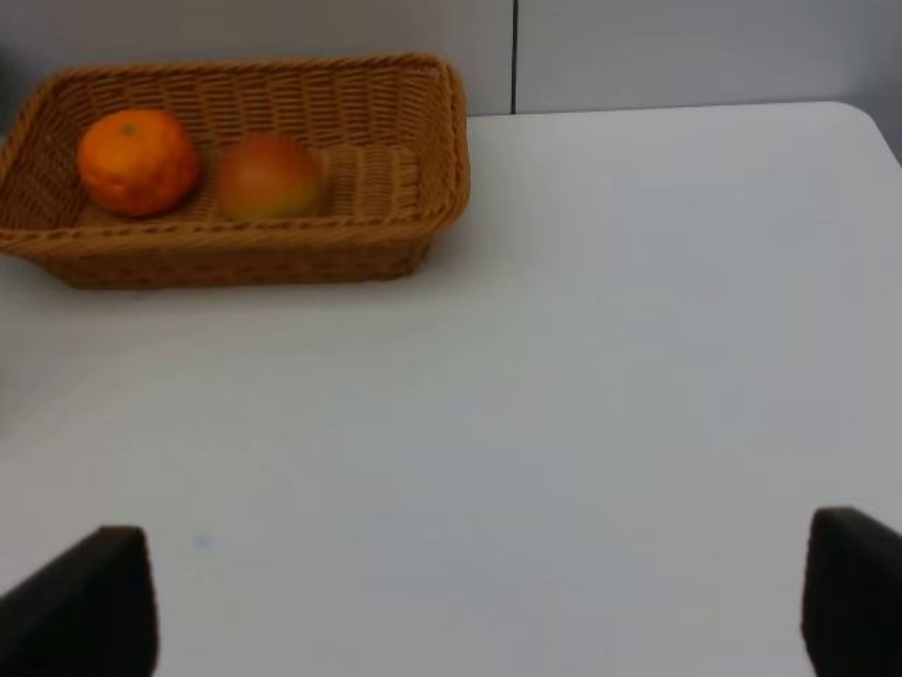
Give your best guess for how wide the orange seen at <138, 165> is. around 2.8 inches
